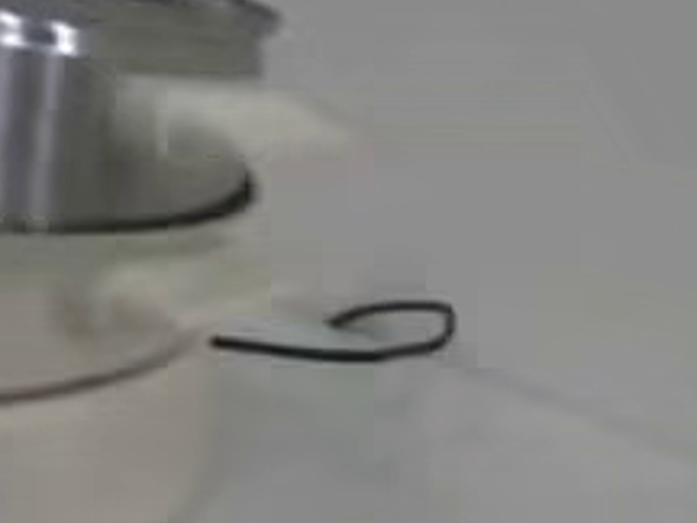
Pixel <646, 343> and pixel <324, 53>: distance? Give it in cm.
29.3 cm.
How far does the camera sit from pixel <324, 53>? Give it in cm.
75.6 cm.
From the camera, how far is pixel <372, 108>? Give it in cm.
75.8 cm.
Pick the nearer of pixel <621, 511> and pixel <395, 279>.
Pixel <621, 511>.
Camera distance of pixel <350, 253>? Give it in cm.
76.8 cm.
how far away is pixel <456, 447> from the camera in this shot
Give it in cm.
64.0 cm.
